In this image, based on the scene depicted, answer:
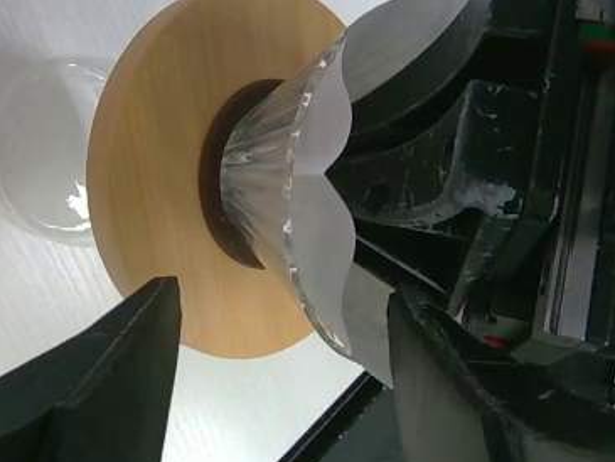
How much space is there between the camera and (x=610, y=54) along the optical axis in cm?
11.2

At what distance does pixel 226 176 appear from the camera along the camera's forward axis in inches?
7.46

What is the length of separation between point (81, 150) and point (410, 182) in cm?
22.3

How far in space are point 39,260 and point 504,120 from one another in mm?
255

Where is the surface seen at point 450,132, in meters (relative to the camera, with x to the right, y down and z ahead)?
(0.026, -0.018, 0.121)

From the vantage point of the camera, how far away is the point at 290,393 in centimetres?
44.9

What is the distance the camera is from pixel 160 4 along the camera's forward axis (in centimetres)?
33.4

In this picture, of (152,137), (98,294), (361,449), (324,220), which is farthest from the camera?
(361,449)

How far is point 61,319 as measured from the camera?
319 mm

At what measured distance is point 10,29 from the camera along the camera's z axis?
0.281m

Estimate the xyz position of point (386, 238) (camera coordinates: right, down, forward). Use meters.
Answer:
(0.021, 0.002, 0.176)

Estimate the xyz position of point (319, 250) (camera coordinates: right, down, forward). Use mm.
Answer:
(2, 4, 145)

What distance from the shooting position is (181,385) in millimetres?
379

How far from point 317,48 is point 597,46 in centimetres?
11.8

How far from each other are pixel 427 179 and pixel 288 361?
33.2 cm

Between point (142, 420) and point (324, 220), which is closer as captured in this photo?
point (142, 420)

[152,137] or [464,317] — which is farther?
[152,137]

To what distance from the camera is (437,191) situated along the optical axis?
0.391ft

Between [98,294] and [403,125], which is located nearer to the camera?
[403,125]

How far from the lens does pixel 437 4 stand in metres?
0.160

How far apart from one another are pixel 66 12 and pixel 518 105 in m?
0.253

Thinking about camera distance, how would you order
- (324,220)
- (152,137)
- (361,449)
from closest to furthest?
1. (324,220)
2. (152,137)
3. (361,449)

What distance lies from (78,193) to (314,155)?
209 millimetres
